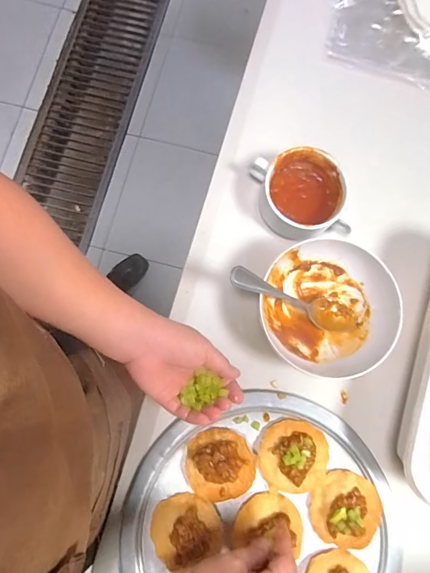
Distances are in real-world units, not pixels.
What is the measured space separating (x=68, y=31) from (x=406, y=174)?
1.53m

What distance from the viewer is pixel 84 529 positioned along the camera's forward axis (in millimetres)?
252

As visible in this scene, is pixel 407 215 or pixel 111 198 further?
pixel 111 198

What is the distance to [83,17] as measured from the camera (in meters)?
1.58

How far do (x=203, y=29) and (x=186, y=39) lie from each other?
7.9 centimetres

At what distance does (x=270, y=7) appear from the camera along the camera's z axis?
610mm

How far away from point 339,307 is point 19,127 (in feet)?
4.68

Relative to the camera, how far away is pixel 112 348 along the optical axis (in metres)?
0.37

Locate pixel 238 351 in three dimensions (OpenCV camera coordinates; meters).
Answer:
(0.030, 0.082, 0.510)

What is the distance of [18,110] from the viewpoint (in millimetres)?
1475

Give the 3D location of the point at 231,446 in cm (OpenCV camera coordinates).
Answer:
(1.9, 18.4, 46.4)

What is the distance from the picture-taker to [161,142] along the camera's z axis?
1.45 metres

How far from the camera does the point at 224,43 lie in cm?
155.9

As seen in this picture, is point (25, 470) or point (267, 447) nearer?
point (25, 470)

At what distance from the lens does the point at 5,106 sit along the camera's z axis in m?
1.47

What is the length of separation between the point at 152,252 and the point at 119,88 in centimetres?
66.8

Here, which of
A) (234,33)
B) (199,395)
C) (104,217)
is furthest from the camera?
(234,33)

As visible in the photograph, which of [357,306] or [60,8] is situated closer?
[357,306]

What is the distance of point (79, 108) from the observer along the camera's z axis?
1.50m

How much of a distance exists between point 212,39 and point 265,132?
123.3cm

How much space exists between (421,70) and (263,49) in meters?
0.23

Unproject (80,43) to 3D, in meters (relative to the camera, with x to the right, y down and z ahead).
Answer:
(-0.509, -0.919, 1.556)

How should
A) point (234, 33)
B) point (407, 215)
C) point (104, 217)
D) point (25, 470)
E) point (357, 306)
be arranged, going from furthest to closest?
point (234, 33)
point (104, 217)
point (407, 215)
point (357, 306)
point (25, 470)
